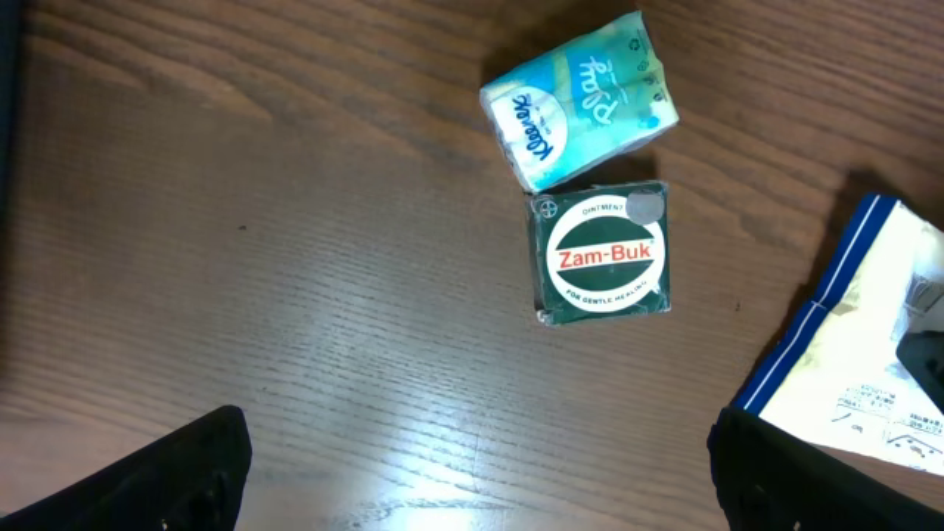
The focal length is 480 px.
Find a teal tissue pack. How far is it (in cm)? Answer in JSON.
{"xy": [578, 105], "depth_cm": 20.2}
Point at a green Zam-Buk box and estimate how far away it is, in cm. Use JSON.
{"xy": [598, 227], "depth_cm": 22.2}
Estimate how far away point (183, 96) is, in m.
0.225
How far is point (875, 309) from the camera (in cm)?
25.5
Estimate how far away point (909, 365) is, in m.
0.240
